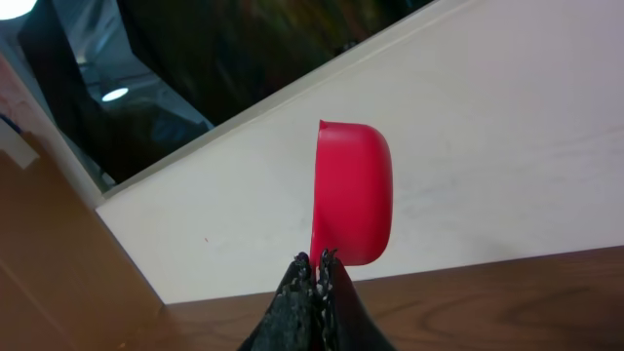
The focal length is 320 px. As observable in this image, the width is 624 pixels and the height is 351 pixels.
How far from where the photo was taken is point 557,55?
35.2 centimetres

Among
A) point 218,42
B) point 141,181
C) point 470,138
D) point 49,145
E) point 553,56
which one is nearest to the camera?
point 553,56

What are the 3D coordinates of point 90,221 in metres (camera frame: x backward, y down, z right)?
(-0.885, 0.135, -0.618)

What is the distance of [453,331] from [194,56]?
138.3cm

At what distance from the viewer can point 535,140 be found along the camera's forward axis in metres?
0.39

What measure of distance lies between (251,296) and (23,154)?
69.8 cm

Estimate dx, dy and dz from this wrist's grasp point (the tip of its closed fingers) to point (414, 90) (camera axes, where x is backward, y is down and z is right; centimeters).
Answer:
(-33.3, -14.9, 14.4)

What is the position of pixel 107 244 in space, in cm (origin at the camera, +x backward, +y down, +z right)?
(-90.3, 20.2, -58.0)

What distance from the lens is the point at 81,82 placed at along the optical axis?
89.2cm

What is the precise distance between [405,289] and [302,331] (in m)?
0.51

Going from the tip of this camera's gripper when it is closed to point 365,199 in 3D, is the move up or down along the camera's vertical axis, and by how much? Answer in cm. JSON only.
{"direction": "up", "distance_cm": 2.6}

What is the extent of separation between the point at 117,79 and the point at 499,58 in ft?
3.12

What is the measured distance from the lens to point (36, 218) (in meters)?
0.79

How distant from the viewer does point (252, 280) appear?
738mm

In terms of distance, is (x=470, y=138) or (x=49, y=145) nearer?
(x=470, y=138)

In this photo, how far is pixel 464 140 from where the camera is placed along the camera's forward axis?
0.43 meters

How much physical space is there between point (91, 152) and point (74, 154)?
4.8 centimetres

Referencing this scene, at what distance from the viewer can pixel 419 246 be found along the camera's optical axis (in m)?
0.52

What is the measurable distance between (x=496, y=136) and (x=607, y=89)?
0.376 feet

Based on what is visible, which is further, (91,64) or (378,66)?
(91,64)

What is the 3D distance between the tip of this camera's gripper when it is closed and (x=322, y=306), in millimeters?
24

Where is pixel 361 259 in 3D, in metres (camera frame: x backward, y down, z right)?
(-0.108, 0.029, 0.018)

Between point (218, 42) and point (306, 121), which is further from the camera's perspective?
point (218, 42)

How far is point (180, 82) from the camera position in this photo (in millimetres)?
1413

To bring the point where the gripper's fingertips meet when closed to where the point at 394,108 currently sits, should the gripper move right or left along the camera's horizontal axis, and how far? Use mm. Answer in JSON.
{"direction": "right", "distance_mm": 121}

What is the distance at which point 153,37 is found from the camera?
53.22 inches

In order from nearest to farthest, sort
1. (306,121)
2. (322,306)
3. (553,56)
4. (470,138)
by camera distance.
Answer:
(322,306), (553,56), (470,138), (306,121)
